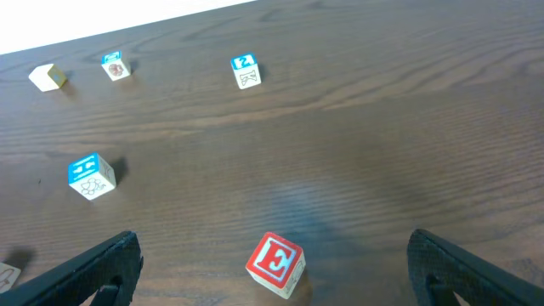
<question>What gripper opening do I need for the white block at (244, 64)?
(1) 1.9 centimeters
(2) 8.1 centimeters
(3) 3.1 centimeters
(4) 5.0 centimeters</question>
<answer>3</answer>
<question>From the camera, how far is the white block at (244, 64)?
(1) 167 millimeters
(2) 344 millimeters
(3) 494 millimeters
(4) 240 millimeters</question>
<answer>2</answer>
